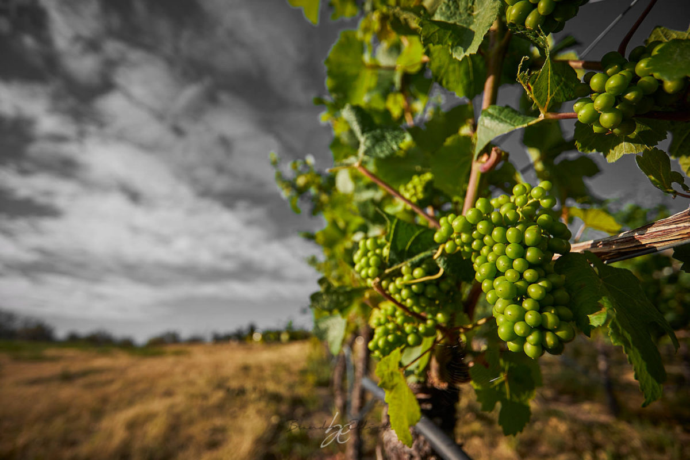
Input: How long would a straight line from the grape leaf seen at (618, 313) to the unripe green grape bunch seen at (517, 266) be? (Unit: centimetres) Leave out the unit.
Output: 7.0
